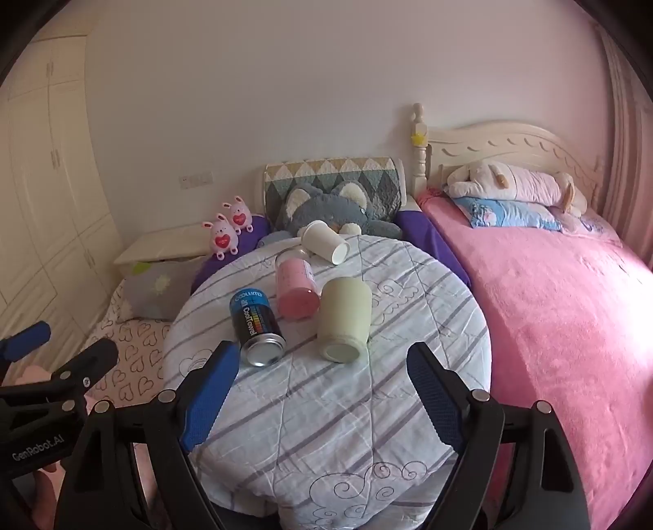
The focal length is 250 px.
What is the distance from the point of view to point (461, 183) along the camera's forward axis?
1021mm

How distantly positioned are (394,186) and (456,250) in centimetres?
46.9

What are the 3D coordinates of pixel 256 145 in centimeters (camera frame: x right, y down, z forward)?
(-35.6, -73.5, 121.1)

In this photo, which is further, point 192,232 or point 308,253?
point 192,232

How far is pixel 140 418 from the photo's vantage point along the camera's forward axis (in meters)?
0.060

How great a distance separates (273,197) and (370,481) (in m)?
1.188

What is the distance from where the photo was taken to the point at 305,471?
21.1 centimetres

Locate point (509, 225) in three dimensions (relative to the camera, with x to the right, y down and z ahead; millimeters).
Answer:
(879, -253, 920)

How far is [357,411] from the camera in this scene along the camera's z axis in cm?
26.5

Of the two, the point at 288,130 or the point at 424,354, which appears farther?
the point at 288,130

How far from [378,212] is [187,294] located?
95.7cm

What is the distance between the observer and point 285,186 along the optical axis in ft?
3.781

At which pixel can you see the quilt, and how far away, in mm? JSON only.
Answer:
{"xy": [326, 428], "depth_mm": 252}

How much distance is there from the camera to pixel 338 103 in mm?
1055

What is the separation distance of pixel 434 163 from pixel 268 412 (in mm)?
1361

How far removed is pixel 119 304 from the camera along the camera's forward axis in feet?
3.708

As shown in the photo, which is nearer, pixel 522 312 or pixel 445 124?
pixel 522 312

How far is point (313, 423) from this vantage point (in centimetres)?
25.9
